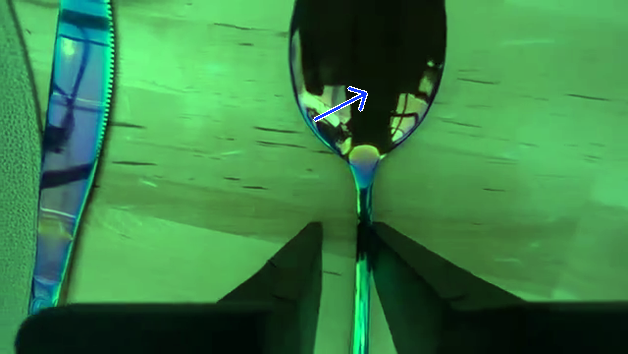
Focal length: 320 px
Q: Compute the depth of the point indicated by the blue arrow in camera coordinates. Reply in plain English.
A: I'd estimate 8.5 centimeters.
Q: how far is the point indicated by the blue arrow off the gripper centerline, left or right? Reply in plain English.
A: 0.3 centimeters to the right.
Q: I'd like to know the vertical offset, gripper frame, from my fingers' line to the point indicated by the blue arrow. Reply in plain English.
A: Approximately 4.7 centimeters up.
